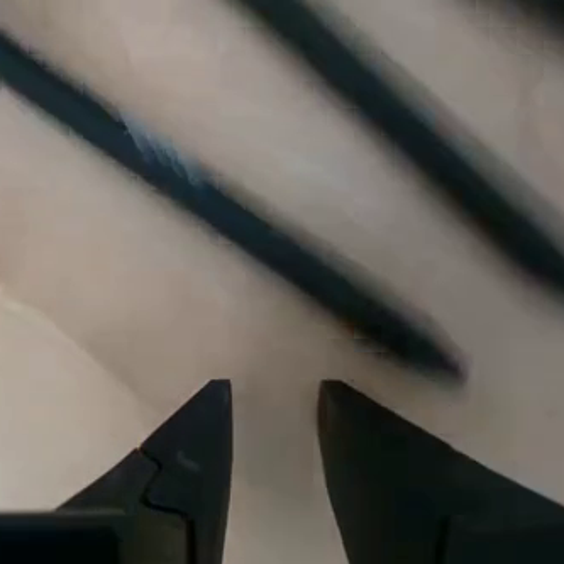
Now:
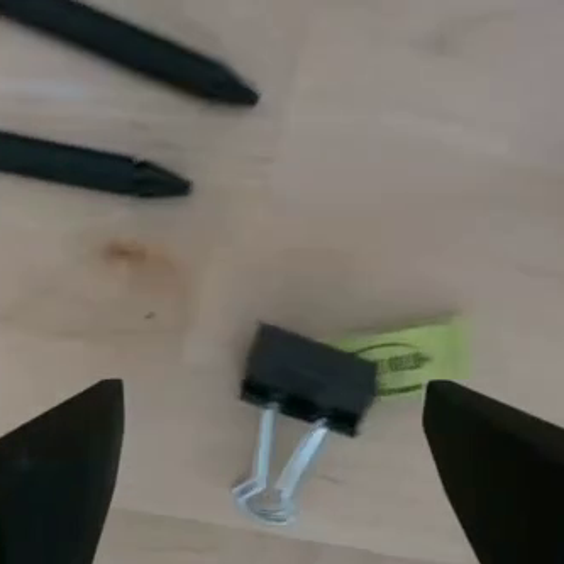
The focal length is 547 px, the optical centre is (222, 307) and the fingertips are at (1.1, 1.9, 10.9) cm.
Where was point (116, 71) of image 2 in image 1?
[434, 196]
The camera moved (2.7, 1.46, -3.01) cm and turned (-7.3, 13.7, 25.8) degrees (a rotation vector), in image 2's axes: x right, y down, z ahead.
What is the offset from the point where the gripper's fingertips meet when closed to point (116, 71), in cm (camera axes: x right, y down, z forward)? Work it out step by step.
Same point in image 1: (434, 196)
Lens distortion: small
Without the rotation = (434, 196) rotated by (7.3, -13.7, -25.8) degrees = (221, 77)
Parallax in x = 221 - 116 = 105 px
Pixels from centre = 221 - 222 = -1 px
Depth = (focal length * move right - pixels from centre * move ahead) / parallax = (547 * 2.7 - (-1) * (-3.01)) / 105 = (1476.9 - 3.01) / 105 = 1473.89 / 105 = 14.0 cm
Right of the camera = (x - centre x) * depth / focal length = (116 - 222) * 14.0 / 547 = -2.7 cm
Down from the camera = (y - centre y) * depth / focal length = (71 - 307) * 14.0 / 547 = -6.0 cm
Offset = (right, down, depth) - fingertips = (-2.7, -6.0, 14.0) - (1.1, 1.9, 10.9) = (-3.8, -7.9, 3.1) cm
Is that point where the fingertips would close? no
